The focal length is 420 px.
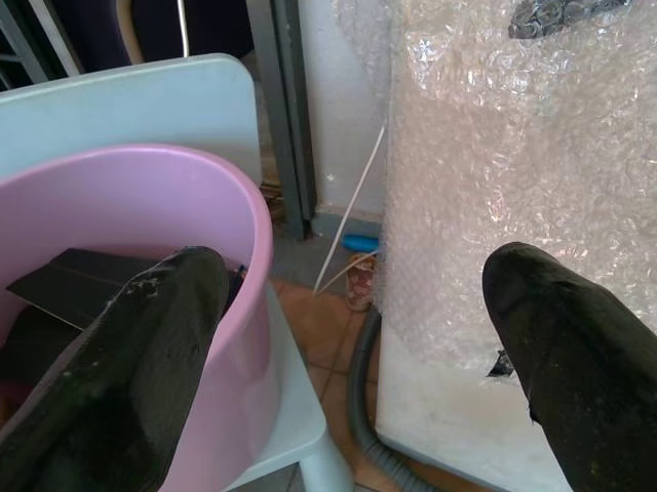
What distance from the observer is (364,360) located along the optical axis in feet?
2.833

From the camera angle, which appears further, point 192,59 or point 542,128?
point 192,59

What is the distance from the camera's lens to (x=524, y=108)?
20.9cm

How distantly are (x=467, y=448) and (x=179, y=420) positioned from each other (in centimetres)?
62.1

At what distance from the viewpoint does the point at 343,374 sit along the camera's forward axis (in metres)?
0.862

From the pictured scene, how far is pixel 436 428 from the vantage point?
0.588 metres

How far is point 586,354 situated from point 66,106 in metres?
0.513

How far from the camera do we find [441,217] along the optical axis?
0.274m

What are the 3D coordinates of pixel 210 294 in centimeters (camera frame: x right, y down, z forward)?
(-2.7, 1.1, 9.2)

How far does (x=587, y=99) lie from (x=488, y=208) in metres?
0.076

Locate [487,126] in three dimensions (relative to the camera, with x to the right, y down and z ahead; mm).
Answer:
(84, -64, 224)

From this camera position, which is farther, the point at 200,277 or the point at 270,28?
the point at 270,28

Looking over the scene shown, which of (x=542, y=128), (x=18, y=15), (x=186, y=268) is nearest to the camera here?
(x=186, y=268)

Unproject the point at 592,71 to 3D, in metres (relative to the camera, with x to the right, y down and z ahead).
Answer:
(0.120, -0.080, 0.189)

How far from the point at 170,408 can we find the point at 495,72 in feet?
0.687

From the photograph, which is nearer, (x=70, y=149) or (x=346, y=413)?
(x=70, y=149)

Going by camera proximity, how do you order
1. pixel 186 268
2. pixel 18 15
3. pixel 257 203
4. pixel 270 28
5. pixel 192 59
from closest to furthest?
pixel 186 268 → pixel 257 203 → pixel 192 59 → pixel 270 28 → pixel 18 15

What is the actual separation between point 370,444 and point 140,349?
78.8 cm

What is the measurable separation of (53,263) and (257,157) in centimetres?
25.9

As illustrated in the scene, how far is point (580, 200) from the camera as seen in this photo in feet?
0.734

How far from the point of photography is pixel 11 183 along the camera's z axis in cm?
41.3

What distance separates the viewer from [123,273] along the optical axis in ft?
1.450

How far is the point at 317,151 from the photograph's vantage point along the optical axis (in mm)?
959
